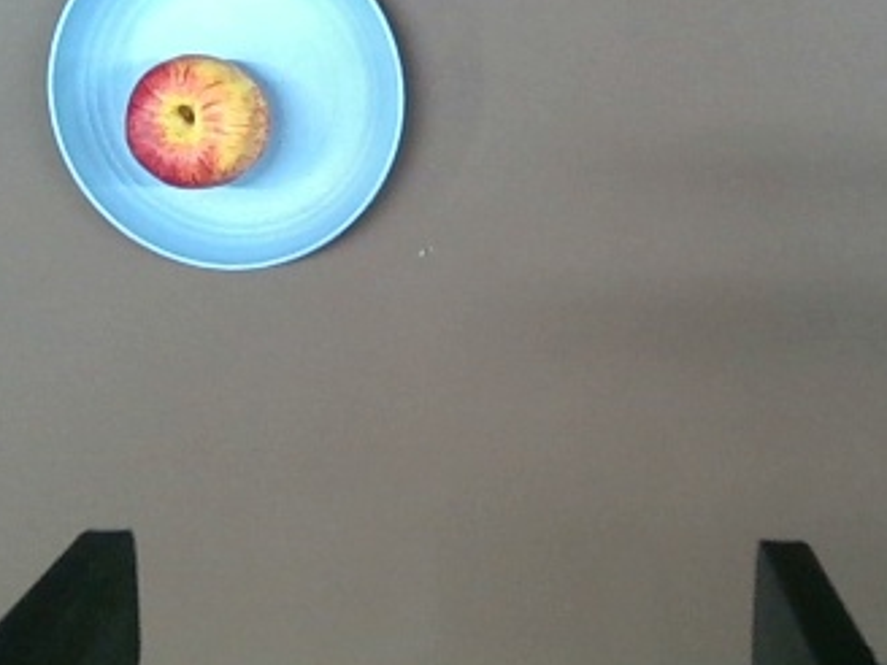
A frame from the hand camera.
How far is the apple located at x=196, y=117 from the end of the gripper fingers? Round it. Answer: 0.43 metres
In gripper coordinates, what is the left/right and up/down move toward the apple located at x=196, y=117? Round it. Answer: left: 0.16 metres, up: 0.07 metres
